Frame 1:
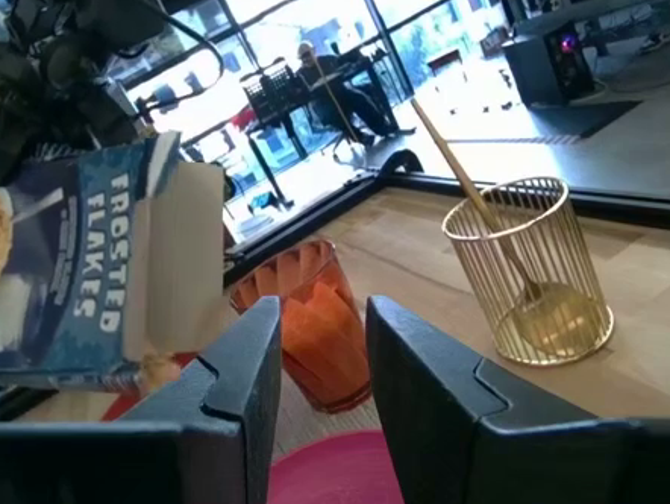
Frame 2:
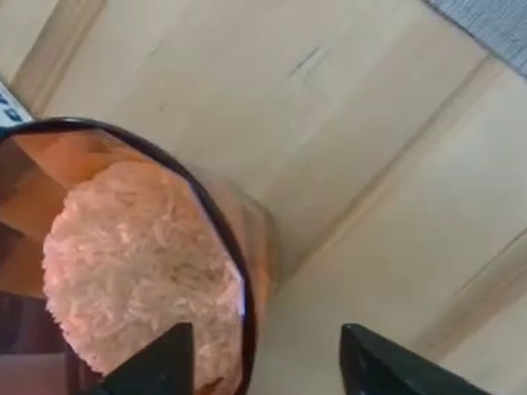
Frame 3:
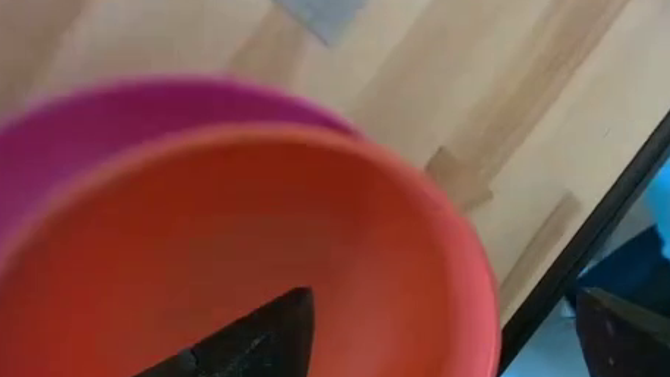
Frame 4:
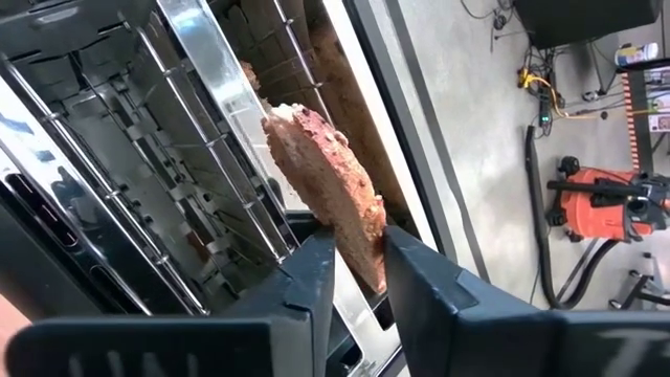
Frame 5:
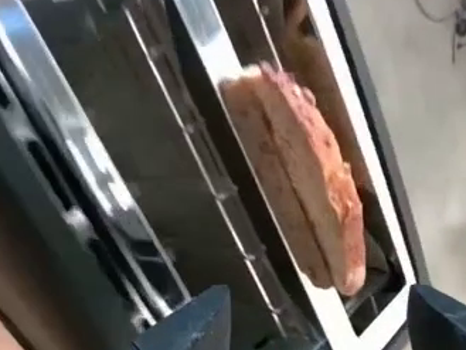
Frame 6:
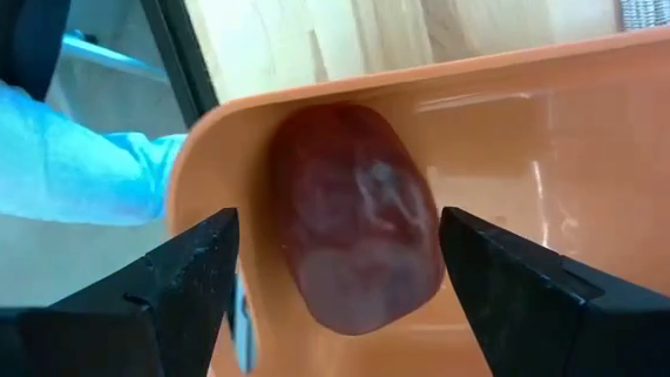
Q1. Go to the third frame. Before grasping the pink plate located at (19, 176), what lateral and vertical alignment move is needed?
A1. Roughly 13.9 cm to the left and 1.7 cm up.

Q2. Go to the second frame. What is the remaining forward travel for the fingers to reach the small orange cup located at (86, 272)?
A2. Roughly 2.2 cm.

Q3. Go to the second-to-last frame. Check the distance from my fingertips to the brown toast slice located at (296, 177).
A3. About 4.8 cm straight-line.

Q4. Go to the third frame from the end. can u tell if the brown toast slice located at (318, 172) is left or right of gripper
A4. I'm going with left.

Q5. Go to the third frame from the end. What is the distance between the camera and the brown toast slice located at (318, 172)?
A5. 9.8 cm, roughly.

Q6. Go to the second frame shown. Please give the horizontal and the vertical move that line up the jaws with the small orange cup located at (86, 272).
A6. 4.8 cm to the left and 0.9 cm up in the tool frame.

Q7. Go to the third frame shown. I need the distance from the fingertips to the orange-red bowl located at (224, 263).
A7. The orange-red bowl located at (224, 263) is 11.4 cm away.

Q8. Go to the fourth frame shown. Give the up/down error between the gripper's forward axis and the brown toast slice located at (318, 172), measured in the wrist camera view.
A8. Move 2.6 cm up.

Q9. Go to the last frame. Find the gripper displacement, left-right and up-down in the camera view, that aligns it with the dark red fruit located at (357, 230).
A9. 0.5 cm to the right and 0.5 cm down in the tool frame.

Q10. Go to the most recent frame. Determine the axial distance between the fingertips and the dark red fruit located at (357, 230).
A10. 0.8 cm more.

